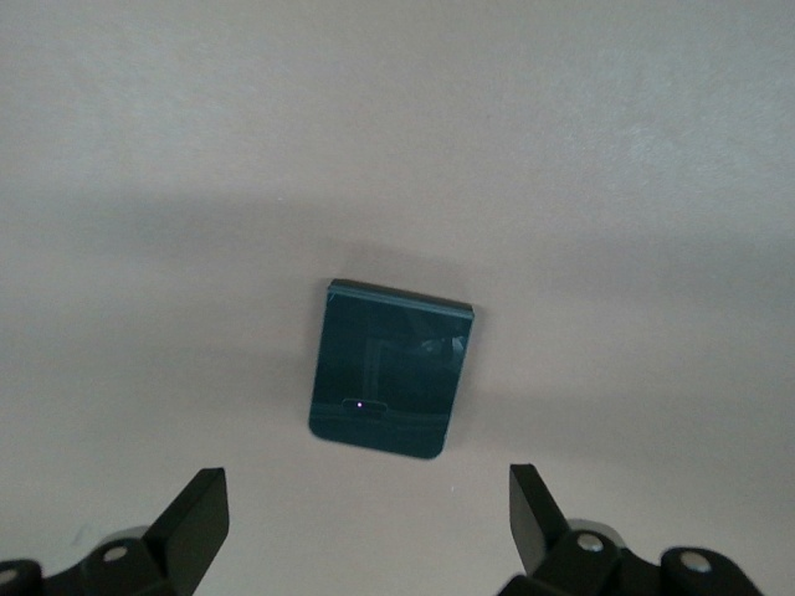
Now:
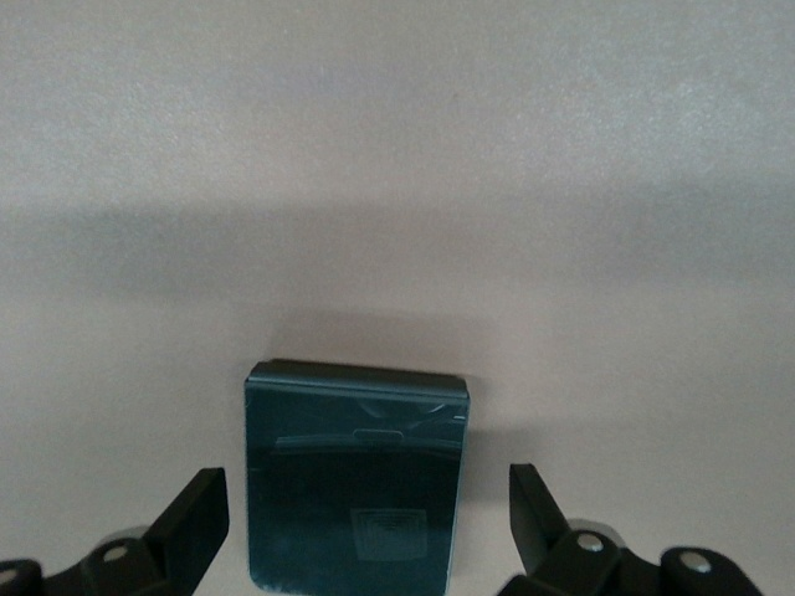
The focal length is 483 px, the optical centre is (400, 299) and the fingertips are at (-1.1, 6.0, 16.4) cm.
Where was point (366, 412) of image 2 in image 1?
[405, 319]
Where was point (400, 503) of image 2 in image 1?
[418, 388]
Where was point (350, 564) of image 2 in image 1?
[378, 429]
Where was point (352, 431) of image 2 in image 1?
[394, 330]
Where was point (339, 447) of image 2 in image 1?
[384, 341]
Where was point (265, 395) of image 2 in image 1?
[340, 298]
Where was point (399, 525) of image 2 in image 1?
[415, 404]
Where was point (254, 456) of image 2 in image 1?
[325, 341]
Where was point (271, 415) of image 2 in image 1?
[342, 313]
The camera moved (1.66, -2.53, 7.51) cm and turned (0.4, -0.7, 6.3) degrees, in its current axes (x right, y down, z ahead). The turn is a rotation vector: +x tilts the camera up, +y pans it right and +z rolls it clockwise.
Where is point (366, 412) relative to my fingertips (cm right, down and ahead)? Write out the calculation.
Same point in image 1: (405, 319)
Lens distortion: small
With the camera's turn undone = (405, 319) rotated by (-0.4, 0.7, -6.3) degrees = (413, 321)
Shift in y = 321 − 412 = -91 px
Pixels from centre = 321 − 299 = 22 px
Depth = (focal length × move down − pixels from centre × move ahead) ÷ shift = (483 × (-2.53) − 22 × 7.51) ÷ (-91) = (-1221.99 − 165.22) ÷ (-91) = -1387.21 ÷ (-91) = 15.2 cm
Right of the camera = (x − centre x) × depth ÷ focal length = (366 − 400) × 15.2 ÷ 483 = -1.1 cm
Down from the camera = (y − centre y) × depth ÷ focal length = (412 − 299) × 15.2 ÷ 483 = 3.6 cm
Offset = (right, down, depth) − fingertips = (-1.1, 3.6, 15.2) − (-1.1, 6.0, 16.4) = (0.0, -2.4, -1.2) cm
Between the fingers? no
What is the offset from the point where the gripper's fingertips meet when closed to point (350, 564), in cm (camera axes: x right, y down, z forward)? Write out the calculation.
Same point in image 1: (378, 429)
Lens distortion: small
With the camera's turn undone = (378, 429) rotated by (-0.4, 0.7, -6.3) degrees = (398, 434)
Shift in y = 434 − 564 = -130 px
Pixels from centre = 434 − 299 = 135 px
Depth = (focal length × move down − pixels from centre × move ahead) ÷ shift = (483 × (-2.53) − 135 × 7.51) ÷ (-130) = (-1221.99 − 1013.85) ÷ (-130) = -2235.84 ÷ (-130) = 17.2 cm
Right of the camera = (x − centre x) × depth ÷ focal length = (350 − 400) × 17.2 ÷ 483 = -1.8 cm
Down from the camera = (y − centre y) × depth ÷ focal length = (564 − 299) × 17.2 ÷ 483 = 9.4 cm
Offset = (right, down, depth) − fingertips = (-1.8, 9.4, 17.2) − (-1.1, 6.0, 16.4) = (-0.7, 3.4, 0.8) cm
Between the fingers? no
